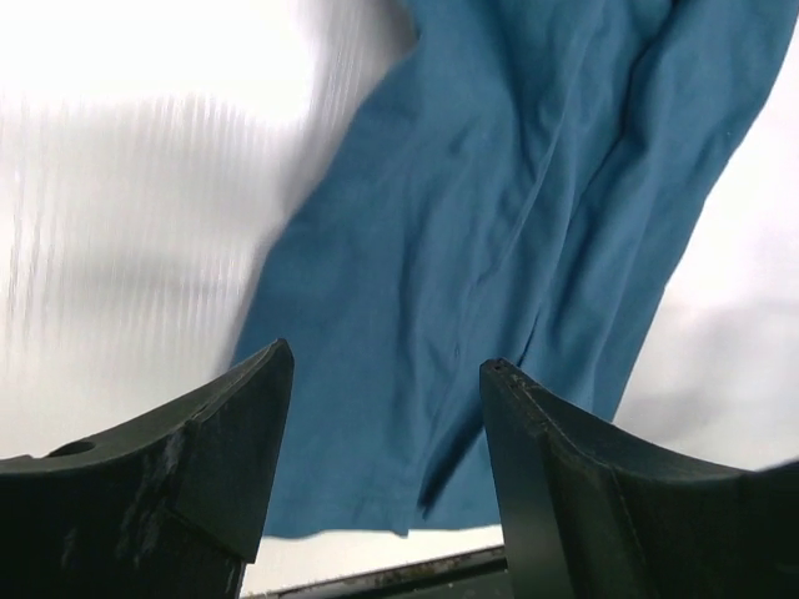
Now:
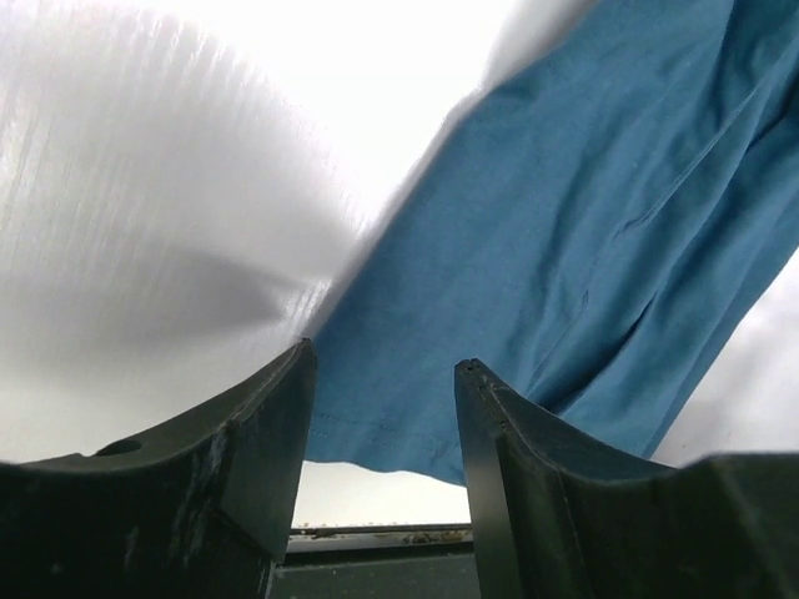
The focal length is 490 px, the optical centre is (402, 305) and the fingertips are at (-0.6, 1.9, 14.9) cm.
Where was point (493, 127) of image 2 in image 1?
[299, 248]
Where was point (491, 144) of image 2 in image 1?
[300, 262]
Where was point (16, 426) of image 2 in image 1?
out of view
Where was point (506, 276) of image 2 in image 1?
[366, 354]
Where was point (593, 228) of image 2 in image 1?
[444, 292]
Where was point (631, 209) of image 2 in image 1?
[478, 265]
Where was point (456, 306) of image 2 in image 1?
[325, 390]
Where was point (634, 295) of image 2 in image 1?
[515, 332]
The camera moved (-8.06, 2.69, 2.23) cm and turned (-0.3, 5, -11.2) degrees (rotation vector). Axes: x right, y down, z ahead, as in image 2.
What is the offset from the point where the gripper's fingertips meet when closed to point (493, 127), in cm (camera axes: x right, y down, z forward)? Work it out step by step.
Match in image 1: (299, 248)
Lens distortion: small
With the camera's turn undone = (299, 248) rotated by (0.3, -5, 11.2) degrees = (267, 221)
Parallax in x = 267 - 493 = -226 px
Pixels from centre = 267 - 402 = -135 px
Depth = (focal length * move right - pixels from centre * move ahead) / parallax = (490 * (-8.06) - (-135) * 2.23) / (-226) = (-3949.4 - (-301.05)) / (-226) = -3648.35 / (-226) = 16.1 cm
Right of the camera = (x - centre x) * depth / focal length = (493 - 402) * 16.1 / 490 = 3.0 cm
Down from the camera = (y - centre y) * depth / focal length = (127 - 305) * 16.1 / 490 = -5.8 cm
From the fingertips = (right, down, depth) - fingertips = (3.0, -5.8, 16.1) - (-0.6, 1.9, 14.9) = (3.6, -7.7, 1.2) cm
Between the fingers? no
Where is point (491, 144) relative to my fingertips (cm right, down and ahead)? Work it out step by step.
Match in image 1: (300, 262)
Lens distortion: small
With the camera's turn undone = (300, 262) rotated by (0.3, -5, 11.2) degrees = (266, 235)
Parallax in x = 266 - 491 = -225 px
Pixels from centre = 266 - 402 = -136 px
Depth = (focal length * move right - pixels from centre * move ahead) / parallax = (490 * (-8.06) - (-136) * 2.23) / (-225) = (-3949.4 - (-303.28)) / (-225) = -3646.12 / (-225) = 16.2 cm
Right of the camera = (x - centre x) * depth / focal length = (491 - 402) * 16.2 / 490 = 2.9 cm
Down from the camera = (y - centre y) * depth / focal length = (144 - 305) * 16.2 / 490 = -5.3 cm
From the fingertips = (right, down, depth) - fingertips = (2.9, -5.3, 16.2) - (-0.6, 1.9, 14.9) = (3.5, -7.2, 1.3) cm
Between the fingers? no
